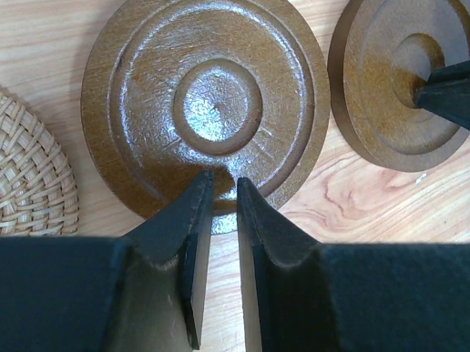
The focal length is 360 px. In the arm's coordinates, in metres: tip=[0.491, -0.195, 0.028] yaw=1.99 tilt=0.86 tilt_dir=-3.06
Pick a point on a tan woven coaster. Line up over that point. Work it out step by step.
Tan woven coaster: pixel (1, 175)
Spot straight below the gripper: (218, 179)
Offset right in the picture ~ -0.081 m
Offset up in the picture ~ 0.004 m
Picture right, in the arm's axes = (cos(yaw), sin(yaw)) = (cos(1.99), sin(1.99)) = (-0.407, 0.913)
Picture up, in the arm's axes = (-sin(yaw), cos(yaw)) = (-0.913, -0.407)
Move = offset right * picture right + offset up * picture up = -0.081 * (-0.407, 0.913) + 0.004 * (-0.913, -0.407) = (0.029, -0.076) m
Goal = tip + move = (0.491, -0.195) + (0.029, -0.076) = (0.520, -0.271) m
Length of the move = sqrt(0.029**2 + (-0.076)**2) = 0.081 m
Lined up before the move (within 0.02 m)? 0.081 >= 0.02, so no
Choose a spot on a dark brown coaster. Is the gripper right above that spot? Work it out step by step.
Dark brown coaster: pixel (207, 78)
Spot straight below the gripper: (218, 179)
Offset right in the picture ~ -0.006 m
Offset up in the picture ~ 0.042 m
Picture right, in the arm's axes = (cos(yaw), sin(yaw)) = (cos(1.99), sin(1.99)) = (-0.407, 0.913)
Picture up, in the arm's axes = (-sin(yaw), cos(yaw)) = (-0.913, -0.407)
Move = offset right * picture right + offset up * picture up = -0.006 * (-0.407, 0.913) + 0.042 * (-0.913, -0.407) = (-0.036, -0.023) m
Goal = tip + move = (0.491, -0.195) + (-0.036, -0.023) = (0.455, -0.218) m
Length of the move = sqrt((-0.036)**2 + (-0.023)**2) = 0.043 m
Lined up (within 0.02 m)? 0.043 >= 0.02, so no
